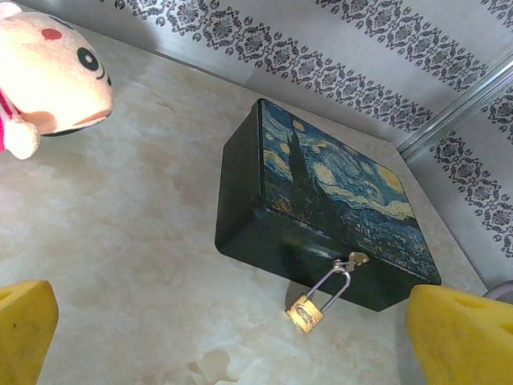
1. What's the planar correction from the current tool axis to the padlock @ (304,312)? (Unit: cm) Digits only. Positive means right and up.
[7.2, -20.2]
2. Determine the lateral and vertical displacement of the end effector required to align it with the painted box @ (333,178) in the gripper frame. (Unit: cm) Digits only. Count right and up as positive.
[11.5, -10.9]
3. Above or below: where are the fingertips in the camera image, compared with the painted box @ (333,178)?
below
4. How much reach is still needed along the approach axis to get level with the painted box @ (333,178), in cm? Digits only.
28.6
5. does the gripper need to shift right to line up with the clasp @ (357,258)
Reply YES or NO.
YES
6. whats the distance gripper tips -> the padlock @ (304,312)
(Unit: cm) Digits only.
28.0
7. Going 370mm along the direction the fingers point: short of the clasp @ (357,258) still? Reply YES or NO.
NO
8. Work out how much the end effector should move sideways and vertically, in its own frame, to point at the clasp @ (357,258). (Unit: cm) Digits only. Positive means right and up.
[12.3, -15.4]
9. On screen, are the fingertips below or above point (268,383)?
above
